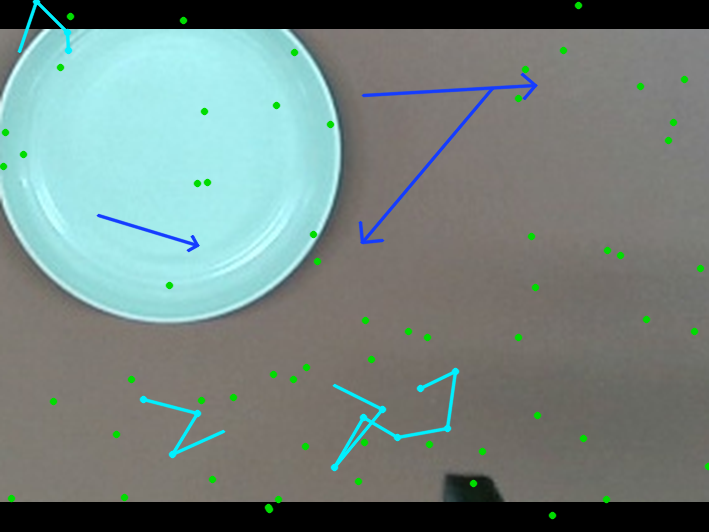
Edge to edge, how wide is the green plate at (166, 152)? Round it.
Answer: 0.20 metres
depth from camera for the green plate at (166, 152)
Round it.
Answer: 0.58 metres
